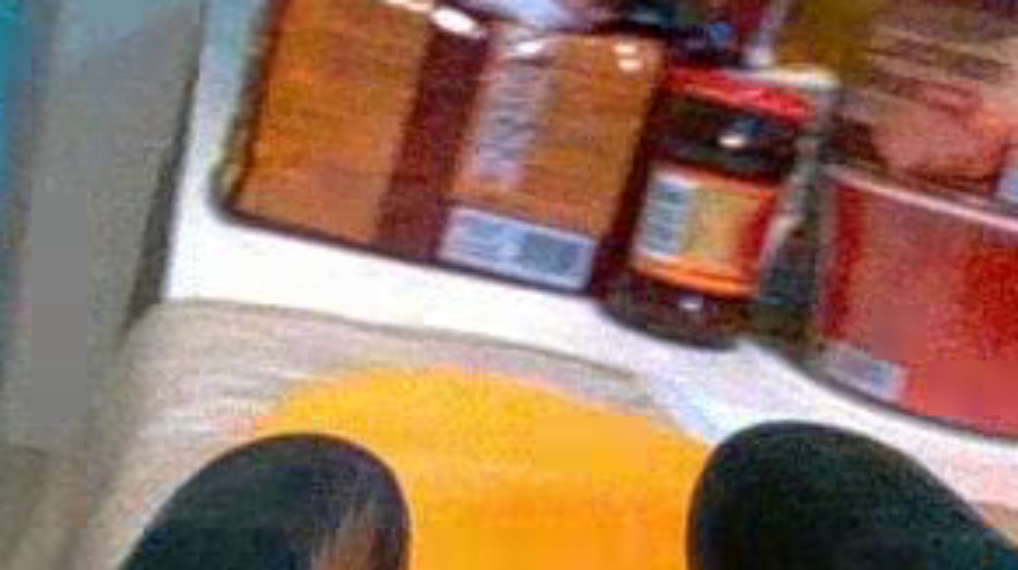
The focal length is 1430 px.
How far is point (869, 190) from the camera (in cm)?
53.8
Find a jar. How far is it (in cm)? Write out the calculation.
Pixel: (729, 131)
Edges: (681, 336), (747, 72)
Size in the image = √((747 − 681)² + (336 − 72)²) = 272 px
True size ≈ 11.1 cm
Depth = focal length × true size ÷ size in the image = 1430 × 11.1 ÷ 272 = 58.4 cm
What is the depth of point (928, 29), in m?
0.554
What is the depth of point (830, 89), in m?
0.590
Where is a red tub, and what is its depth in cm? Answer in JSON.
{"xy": [939, 344], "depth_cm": 52.7}
